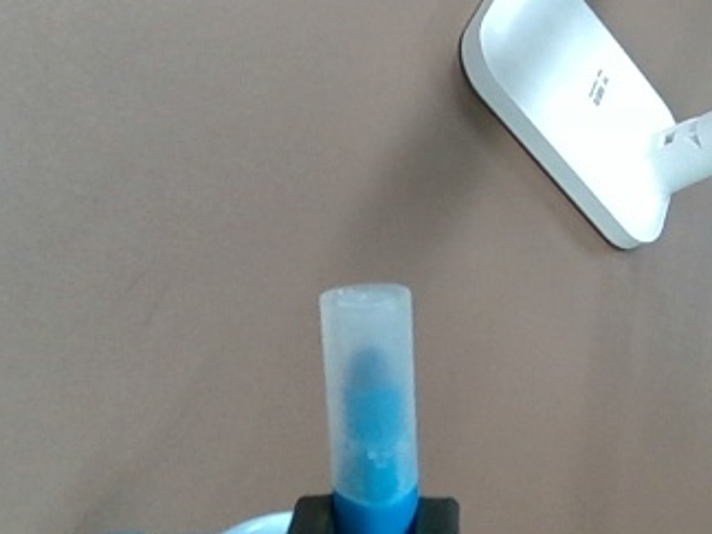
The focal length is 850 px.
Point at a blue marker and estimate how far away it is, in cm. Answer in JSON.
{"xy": [370, 379], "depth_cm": 14.1}
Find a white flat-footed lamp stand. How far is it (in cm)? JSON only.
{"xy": [541, 56], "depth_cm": 47.1}
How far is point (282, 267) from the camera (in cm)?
33.6
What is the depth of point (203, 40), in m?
0.34
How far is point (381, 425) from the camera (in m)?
0.14
